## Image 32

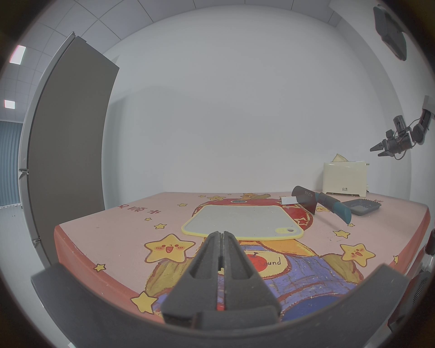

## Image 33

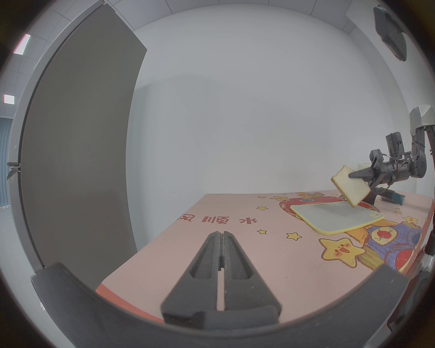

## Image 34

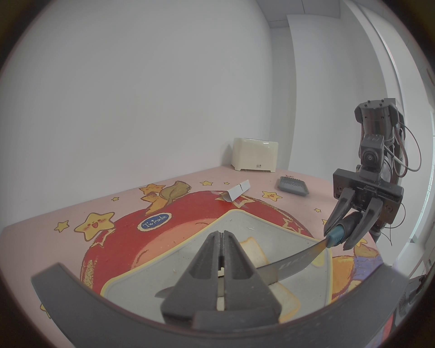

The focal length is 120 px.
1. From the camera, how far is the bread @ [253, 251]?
13.7 cm
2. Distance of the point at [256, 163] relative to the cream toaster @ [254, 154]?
4.0 cm
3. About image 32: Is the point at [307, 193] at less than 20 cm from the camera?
no
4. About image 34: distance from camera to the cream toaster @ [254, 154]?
53.1 cm
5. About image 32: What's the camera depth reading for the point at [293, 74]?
49.0 cm
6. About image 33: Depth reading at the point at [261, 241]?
19.0 cm
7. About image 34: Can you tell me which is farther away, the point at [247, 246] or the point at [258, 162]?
the point at [258, 162]
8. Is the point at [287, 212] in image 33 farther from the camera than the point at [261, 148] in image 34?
no
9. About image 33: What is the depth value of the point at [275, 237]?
19.7 cm
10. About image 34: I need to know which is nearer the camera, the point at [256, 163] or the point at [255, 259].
the point at [255, 259]
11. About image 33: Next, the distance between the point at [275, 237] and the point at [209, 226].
14.1 cm
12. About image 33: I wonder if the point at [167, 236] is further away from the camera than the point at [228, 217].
no
